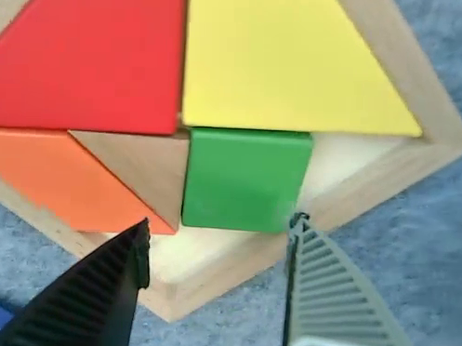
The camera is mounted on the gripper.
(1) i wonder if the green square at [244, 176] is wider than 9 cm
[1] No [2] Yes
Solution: 1
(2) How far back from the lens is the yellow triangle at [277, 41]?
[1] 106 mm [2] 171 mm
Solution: 1
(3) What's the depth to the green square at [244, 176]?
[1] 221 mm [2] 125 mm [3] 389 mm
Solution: 2
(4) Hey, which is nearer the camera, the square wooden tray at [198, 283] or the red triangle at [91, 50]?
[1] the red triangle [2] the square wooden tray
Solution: 1
